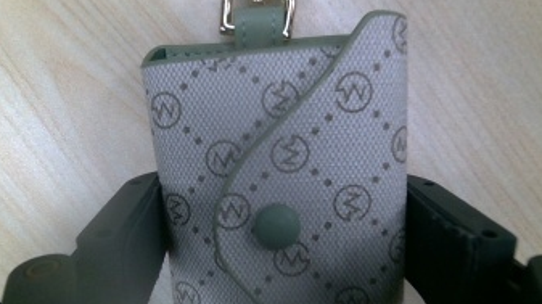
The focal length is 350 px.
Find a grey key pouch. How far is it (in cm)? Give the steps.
Position in the image: (279, 214)
Opposite edges: (163, 188), (406, 188)
Size in pixels = 406 − 163 = 243 px
Real size ≈ 5.0 cm
Depth = focal length × real size / size in pixels = 350 × 5.0 / 243 = 7.2 cm
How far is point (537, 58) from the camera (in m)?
0.09
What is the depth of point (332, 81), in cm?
6.6
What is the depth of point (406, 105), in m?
0.07
